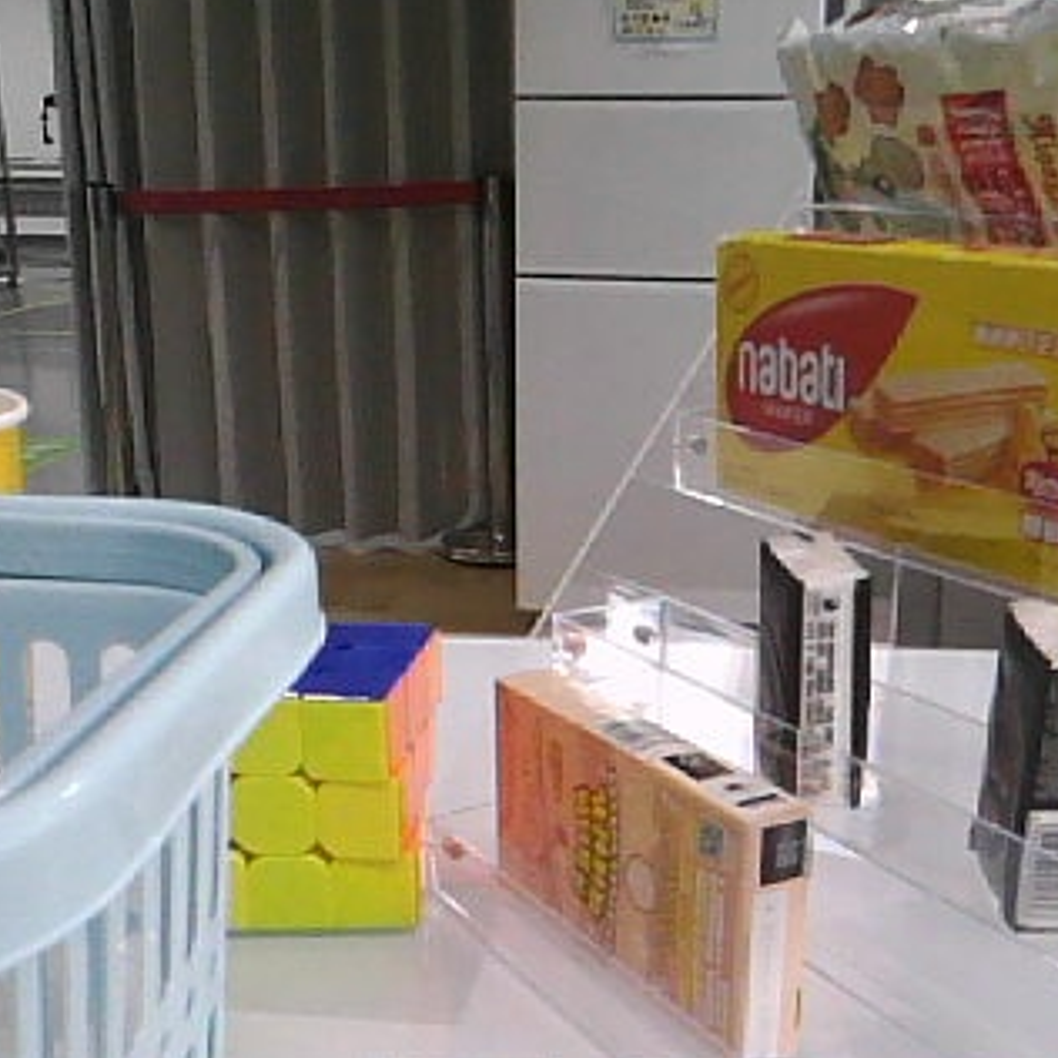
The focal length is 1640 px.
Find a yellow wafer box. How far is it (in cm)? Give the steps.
Position in the image: (1026, 416)
Opposite edges: (969, 564), (990, 254)
Size in pixels = √((990 − 969)² + (564 − 254)²) = 311 px
True size ≈ 9.0 cm
Distance from the camera = focal length × true size ÷ size in pixels = 1640 × 9.0 ÷ 311 = 47.5 cm
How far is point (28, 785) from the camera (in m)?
0.230
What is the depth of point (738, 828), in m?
0.471
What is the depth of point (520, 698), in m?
0.576
